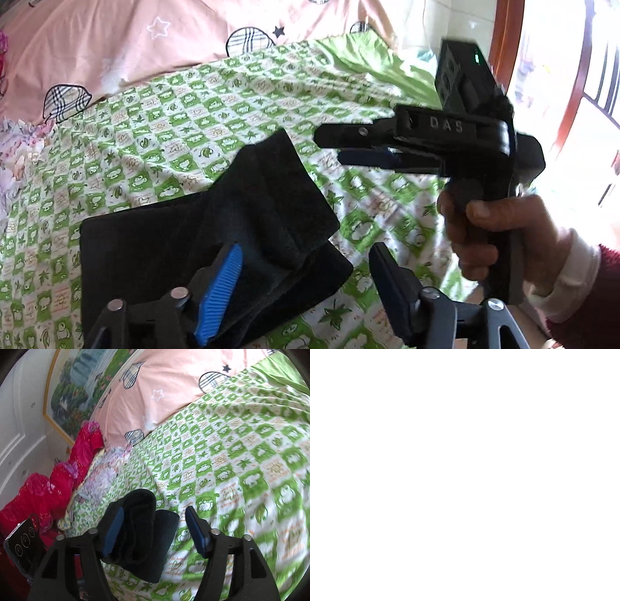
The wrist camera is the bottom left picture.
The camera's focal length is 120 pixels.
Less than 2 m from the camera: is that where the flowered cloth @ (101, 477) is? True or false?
true
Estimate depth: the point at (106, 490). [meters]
0.648 m
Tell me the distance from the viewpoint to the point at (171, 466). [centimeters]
34.3 cm
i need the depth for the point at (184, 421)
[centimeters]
42.9 cm
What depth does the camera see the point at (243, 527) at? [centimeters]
10.2 cm
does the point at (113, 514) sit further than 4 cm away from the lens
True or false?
true
